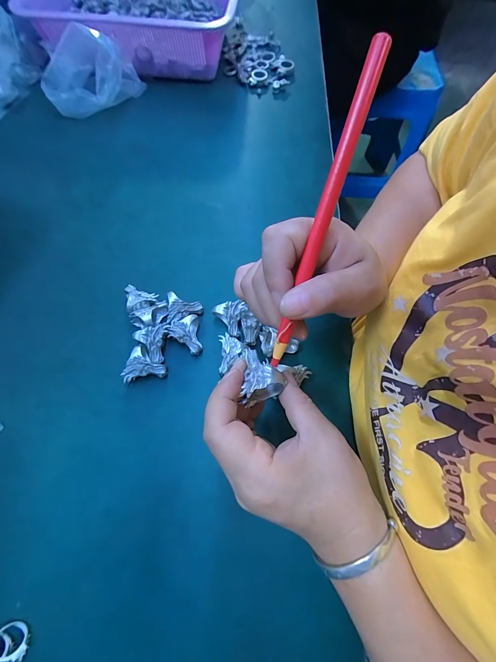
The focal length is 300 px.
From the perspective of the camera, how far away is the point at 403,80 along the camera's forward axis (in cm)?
77.6

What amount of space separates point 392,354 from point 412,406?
3.6 centimetres

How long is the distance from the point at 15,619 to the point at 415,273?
37.4cm

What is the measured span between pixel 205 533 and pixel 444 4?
1.097 meters

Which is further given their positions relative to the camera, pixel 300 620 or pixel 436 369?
pixel 300 620

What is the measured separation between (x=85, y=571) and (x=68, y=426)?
114mm

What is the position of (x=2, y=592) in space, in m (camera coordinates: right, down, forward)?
(-0.184, 0.196, 0.223)

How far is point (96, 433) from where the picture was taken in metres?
0.272

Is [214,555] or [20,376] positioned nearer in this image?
[214,555]

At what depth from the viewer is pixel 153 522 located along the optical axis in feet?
0.801

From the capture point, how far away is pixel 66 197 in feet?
1.249

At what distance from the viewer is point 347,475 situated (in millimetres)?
163

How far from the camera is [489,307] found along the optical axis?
0.505 ft

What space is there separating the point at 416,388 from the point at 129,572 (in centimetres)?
25.2

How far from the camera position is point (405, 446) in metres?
0.178

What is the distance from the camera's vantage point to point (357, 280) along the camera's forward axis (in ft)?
0.562

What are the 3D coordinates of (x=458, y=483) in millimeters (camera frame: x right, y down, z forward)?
(102, 74, 145)

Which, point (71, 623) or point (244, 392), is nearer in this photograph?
point (244, 392)

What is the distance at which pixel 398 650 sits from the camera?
0.492 feet

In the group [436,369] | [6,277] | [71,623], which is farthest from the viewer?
[6,277]

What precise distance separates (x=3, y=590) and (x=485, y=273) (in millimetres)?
389

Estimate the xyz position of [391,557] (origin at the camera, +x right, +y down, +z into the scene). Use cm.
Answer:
(7.6, 12.1, 15.8)

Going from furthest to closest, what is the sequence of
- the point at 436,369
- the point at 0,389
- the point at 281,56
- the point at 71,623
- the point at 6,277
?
1. the point at 281,56
2. the point at 6,277
3. the point at 0,389
4. the point at 71,623
5. the point at 436,369
